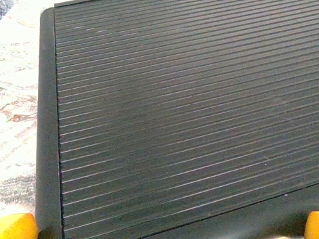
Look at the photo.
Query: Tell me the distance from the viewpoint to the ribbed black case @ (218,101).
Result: 129mm
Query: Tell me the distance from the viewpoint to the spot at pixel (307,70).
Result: 138mm
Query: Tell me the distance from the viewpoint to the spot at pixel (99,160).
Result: 113mm
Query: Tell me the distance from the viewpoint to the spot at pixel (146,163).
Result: 110mm
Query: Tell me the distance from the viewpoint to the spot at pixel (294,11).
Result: 175mm
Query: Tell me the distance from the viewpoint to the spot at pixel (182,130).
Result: 120mm
